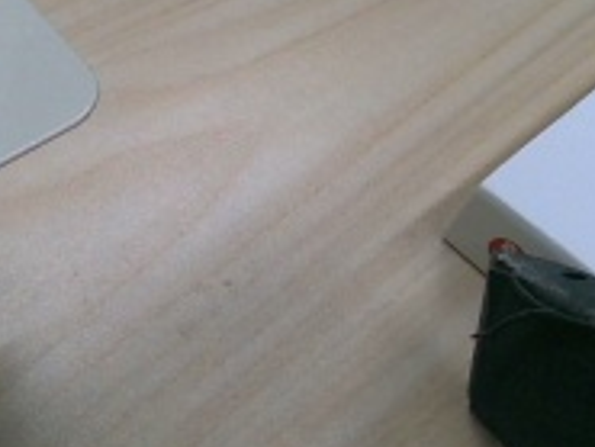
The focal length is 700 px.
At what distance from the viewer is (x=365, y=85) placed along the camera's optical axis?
0.456 feet

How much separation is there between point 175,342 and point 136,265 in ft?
0.049

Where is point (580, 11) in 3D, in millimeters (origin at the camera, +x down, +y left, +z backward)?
(-43, -56, -158)

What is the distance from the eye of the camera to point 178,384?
0.333 ft

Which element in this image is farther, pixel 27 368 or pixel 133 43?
pixel 133 43

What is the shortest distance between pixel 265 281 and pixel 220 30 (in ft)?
0.186

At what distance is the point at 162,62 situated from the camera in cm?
13.5

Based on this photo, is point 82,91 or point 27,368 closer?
point 27,368

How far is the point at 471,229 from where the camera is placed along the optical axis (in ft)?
0.380

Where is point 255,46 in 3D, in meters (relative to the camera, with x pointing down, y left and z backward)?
(-0.035, 0.009, -0.140)

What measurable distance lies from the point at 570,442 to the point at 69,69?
10.3 cm

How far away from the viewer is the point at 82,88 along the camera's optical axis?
0.419ft

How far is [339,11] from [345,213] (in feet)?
0.162

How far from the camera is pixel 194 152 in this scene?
0.125 metres

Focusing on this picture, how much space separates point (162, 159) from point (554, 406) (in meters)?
0.073

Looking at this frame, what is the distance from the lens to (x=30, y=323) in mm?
102

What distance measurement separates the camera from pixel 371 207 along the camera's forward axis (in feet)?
0.407

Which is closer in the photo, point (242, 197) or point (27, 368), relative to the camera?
point (27, 368)

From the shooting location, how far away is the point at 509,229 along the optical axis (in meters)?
0.111

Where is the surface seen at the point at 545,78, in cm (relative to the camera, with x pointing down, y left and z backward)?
(-2.7, -4.6, -14.6)
